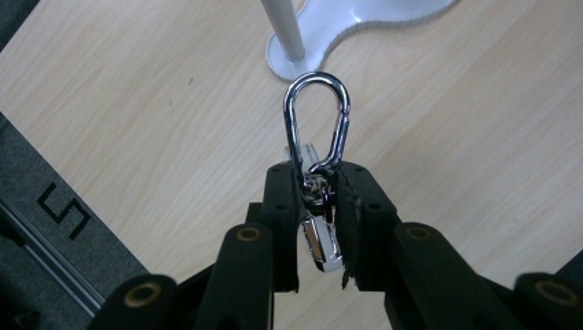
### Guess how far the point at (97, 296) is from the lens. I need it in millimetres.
1006 mm

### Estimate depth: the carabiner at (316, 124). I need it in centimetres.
30.6 cm

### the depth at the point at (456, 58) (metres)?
0.288 m

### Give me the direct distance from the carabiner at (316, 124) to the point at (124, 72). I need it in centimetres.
22.5 cm

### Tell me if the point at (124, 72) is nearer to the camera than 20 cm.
nope

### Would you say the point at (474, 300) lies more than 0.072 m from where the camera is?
nope

